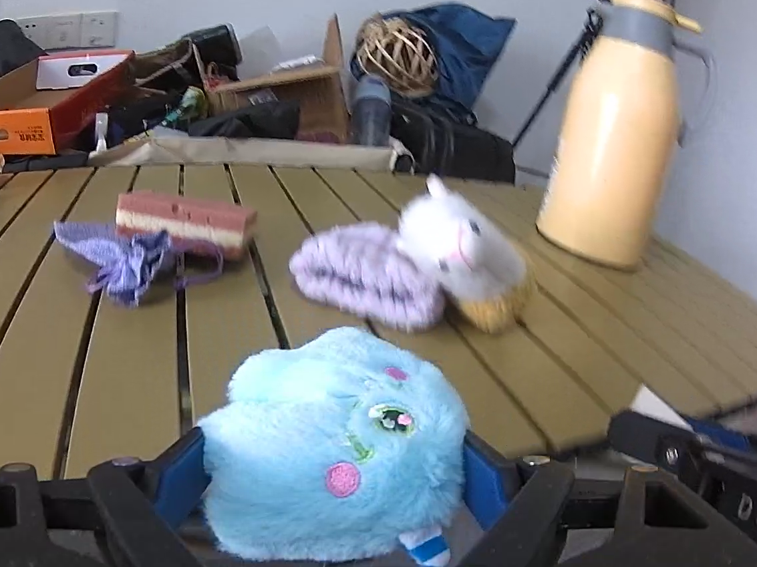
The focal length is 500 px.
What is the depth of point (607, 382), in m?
0.298
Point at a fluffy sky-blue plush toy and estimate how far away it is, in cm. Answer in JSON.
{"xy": [336, 457], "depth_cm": 12.5}
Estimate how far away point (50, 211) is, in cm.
44.7
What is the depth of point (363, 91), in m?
0.844
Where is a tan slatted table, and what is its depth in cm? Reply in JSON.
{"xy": [1, 350], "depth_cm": 24.9}
